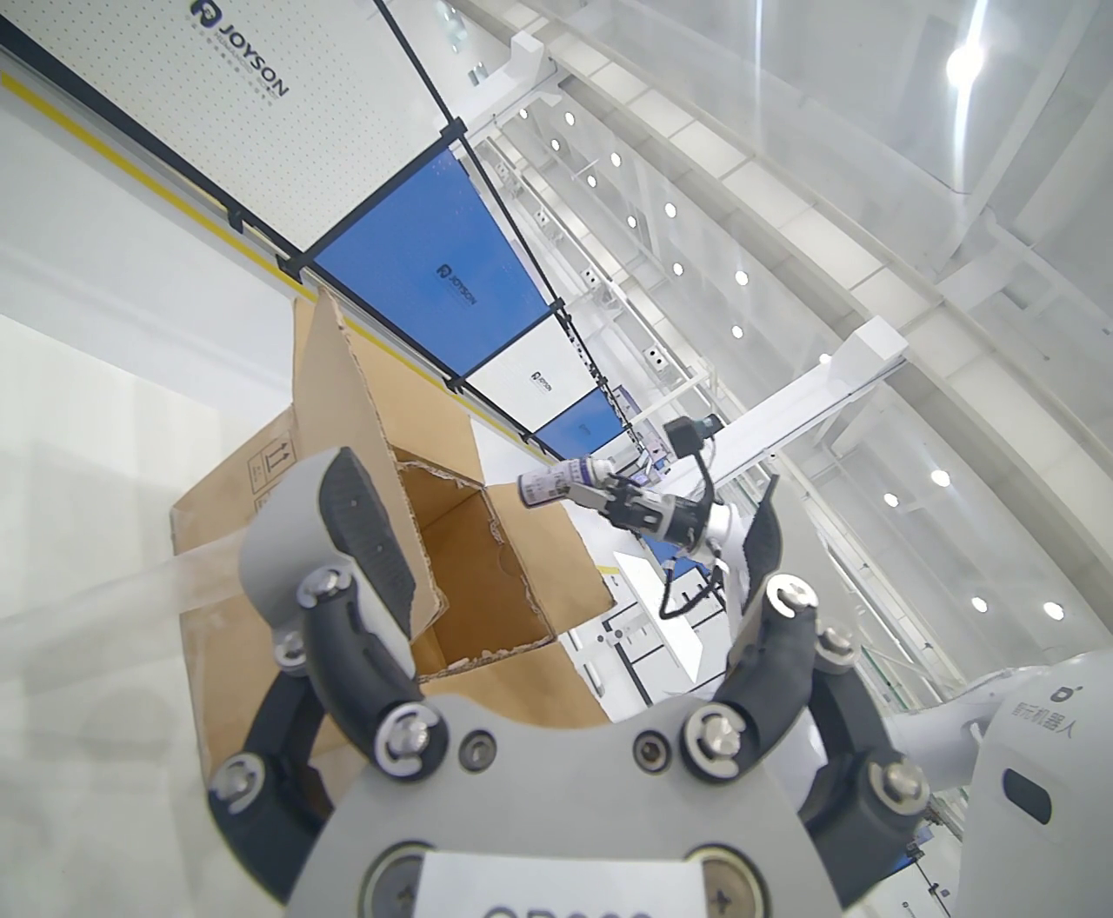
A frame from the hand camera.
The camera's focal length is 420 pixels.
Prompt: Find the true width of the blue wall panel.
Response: Roughly 3 ft

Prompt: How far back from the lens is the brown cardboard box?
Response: Roughly 1 ft

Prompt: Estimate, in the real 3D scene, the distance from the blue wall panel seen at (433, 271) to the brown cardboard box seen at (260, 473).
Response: Roughly 8 ft

